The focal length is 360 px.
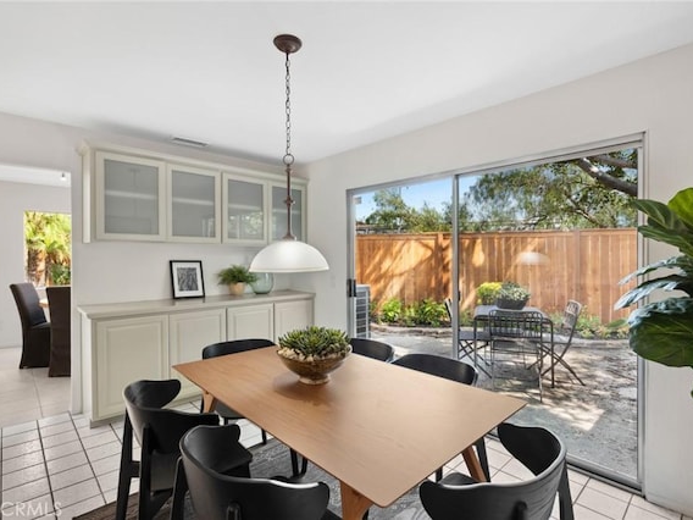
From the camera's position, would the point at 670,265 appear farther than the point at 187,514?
No

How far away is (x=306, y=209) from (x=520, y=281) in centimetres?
262

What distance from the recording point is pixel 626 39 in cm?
192

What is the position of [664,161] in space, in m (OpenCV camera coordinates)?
(1.79, -0.55, 2.03)

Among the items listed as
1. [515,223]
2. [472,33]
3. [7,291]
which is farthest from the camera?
[7,291]

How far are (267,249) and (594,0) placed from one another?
199 centimetres

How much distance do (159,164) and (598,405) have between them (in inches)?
158

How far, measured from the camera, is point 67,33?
1.86 metres

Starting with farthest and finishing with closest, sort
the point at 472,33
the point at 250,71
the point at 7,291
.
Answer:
the point at 7,291
the point at 250,71
the point at 472,33

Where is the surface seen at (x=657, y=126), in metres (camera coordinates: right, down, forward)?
(1.76, -0.76, 2.04)

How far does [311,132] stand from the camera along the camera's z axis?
3.33m

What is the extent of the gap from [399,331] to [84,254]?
299 centimetres

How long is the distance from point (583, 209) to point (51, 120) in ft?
13.7

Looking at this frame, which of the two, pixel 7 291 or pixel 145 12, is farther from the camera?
pixel 7 291

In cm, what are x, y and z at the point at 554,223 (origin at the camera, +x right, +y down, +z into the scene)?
(147, -25, 253)

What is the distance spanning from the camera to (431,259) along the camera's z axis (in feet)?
10.7

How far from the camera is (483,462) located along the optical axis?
72.2 inches

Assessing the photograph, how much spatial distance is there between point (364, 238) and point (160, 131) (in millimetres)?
2197

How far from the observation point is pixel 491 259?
286 cm

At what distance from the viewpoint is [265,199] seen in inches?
160

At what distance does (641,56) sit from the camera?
207 centimetres

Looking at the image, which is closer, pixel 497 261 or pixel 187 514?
pixel 187 514

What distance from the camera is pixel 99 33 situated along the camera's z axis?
1855 mm
